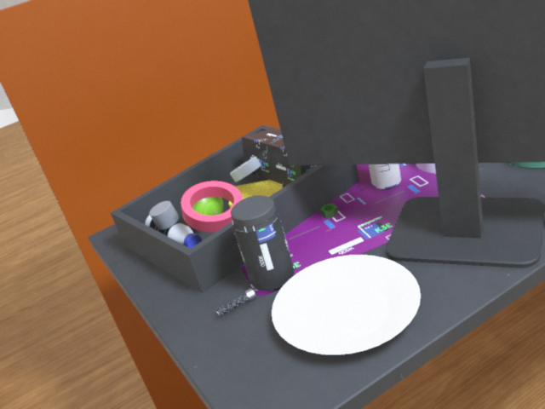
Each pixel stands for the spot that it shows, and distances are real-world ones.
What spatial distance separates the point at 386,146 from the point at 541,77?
23.4 centimetres

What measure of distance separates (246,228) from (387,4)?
1.177 feet

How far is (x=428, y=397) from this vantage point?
1751 millimetres

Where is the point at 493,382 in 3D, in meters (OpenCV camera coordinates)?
(0.624, 0.502, 1.743)

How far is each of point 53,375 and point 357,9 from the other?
1.88 m

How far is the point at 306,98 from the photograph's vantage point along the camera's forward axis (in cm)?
93.1

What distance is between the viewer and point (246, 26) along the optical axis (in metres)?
1.46

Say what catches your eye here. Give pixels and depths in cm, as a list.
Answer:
- jar (262, 242): 89.2 cm
- cylinder (163, 215): 107.3 cm

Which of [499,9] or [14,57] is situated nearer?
[499,9]

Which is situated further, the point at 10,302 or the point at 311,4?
the point at 10,302

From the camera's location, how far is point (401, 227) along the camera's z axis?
0.98 metres

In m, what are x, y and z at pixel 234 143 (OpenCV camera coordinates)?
(-0.078, -0.125, 1.265)

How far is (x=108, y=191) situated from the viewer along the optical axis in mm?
1422

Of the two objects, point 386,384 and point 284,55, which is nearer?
point 386,384

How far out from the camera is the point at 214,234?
38.43 inches

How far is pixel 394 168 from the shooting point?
1.09 metres

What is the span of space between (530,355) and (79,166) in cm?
135.7

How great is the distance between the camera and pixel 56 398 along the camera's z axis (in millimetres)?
2113
